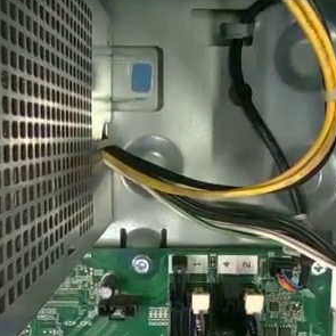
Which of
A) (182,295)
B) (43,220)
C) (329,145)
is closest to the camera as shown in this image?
(43,220)

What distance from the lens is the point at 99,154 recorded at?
0.168 metres

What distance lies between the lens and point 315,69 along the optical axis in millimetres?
191

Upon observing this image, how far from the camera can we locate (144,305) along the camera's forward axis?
189 millimetres

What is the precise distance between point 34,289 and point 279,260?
11.8 cm

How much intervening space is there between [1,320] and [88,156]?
0.078 m

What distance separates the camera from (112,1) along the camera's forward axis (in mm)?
191

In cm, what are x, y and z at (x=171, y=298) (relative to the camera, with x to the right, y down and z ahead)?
(0.1, 5.3, 18.2)

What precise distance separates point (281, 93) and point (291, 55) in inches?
0.65

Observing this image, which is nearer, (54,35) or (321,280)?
(54,35)

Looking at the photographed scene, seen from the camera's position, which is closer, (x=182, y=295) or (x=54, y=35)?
(x=54, y=35)

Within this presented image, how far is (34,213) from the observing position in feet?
0.310

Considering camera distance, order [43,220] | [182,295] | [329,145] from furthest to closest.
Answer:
[182,295] > [329,145] > [43,220]

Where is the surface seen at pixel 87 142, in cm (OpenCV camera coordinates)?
(-2.6, -0.8, 14.6)

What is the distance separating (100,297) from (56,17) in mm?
114

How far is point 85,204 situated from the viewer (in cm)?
14.3

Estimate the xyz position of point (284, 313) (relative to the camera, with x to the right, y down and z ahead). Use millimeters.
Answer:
(49, 61, 187)

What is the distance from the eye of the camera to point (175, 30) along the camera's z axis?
19.1cm

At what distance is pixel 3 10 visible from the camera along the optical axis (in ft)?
0.254

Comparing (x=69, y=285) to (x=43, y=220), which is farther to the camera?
(x=69, y=285)

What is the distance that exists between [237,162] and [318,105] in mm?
42

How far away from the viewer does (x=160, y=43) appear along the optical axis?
19.2 centimetres

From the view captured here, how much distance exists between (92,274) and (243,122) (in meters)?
0.090
